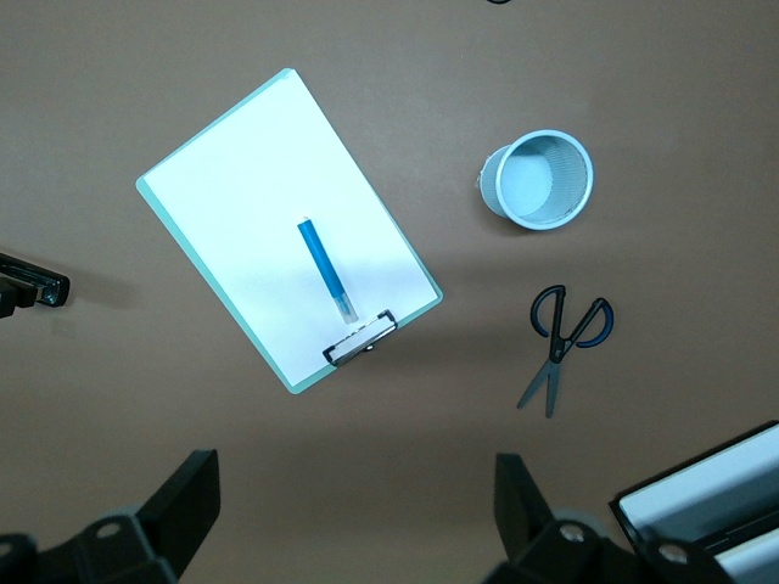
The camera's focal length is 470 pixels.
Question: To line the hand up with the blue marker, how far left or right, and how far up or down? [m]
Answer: Left 0.055 m and up 0.033 m

